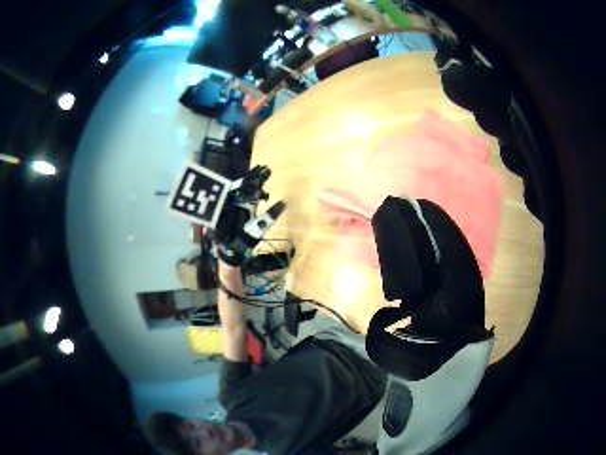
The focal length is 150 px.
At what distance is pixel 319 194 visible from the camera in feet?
1.282

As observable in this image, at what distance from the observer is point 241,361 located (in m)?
0.372

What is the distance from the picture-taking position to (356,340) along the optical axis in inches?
15.68

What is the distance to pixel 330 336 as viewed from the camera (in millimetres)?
477

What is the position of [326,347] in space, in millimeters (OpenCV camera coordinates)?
(118, 386, 429)

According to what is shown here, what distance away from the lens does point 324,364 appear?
359mm

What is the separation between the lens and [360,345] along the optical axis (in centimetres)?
38.4

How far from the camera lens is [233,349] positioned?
37.9cm

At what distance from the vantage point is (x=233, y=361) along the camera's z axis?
0.365 metres

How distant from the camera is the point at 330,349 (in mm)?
417
